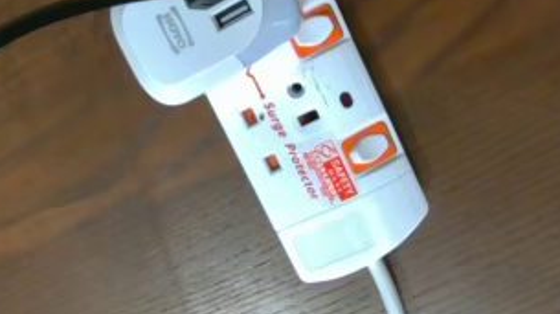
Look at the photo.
(1) At what distance from the camera does the point at (548, 8) appear?
Options: 8.1 centimetres | 4.5 centimetres | 26.4 centimetres | 14.6 centimetres
Solution: 26.4 centimetres
(2) Could you estimate how far the point at (252, 48) is from the camera?
Options: 14.4 centimetres | 21.9 centimetres | 33.2 centimetres
Solution: 21.9 centimetres
(3) How far away does the point at (362, 33) sit from the point where this was shot?
Options: 27.0 centimetres | 51.2 centimetres
Solution: 27.0 centimetres
(4) How far is it from the point at (300, 26) over to the point at (252, 48)?
Options: 4.3 centimetres | 8.6 centimetres | 17.3 centimetres | 2.1 centimetres
Solution: 2.1 centimetres
(5) what depth is the point at (461, 309) at
Options: 29.4 centimetres | 61.1 centimetres | 14.2 centimetres | 126.9 centimetres
Solution: 29.4 centimetres
